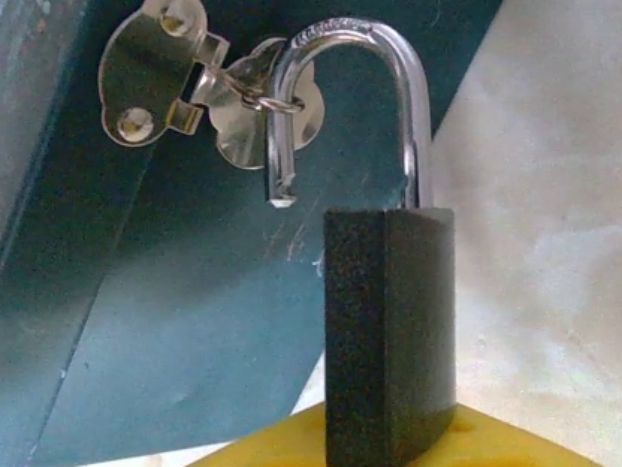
Q: Determine whether the blue painted tin at [195, 334] or the hasp at [174, 77] is closer to the camera.
A: The hasp
Q: How far does the surface at [362, 391] lie from the point of view of this shot?
A: 2.5 in
Q: How much farther from the camera is the surface at [298, 271] than the surface at [166, 181]?
A: 1.2 in
Q: how far is the surface at [570, 303] from the black padlock at [389, 334] in real life
A: 2.1 in
Q: Which one is closer up, the surface at [570, 303] or the surface at [151, 66]?
A: The surface at [151, 66]
Q: How far away does the black padlock at [389, 334] sit from the point where this was shot?
A: 2.5 in
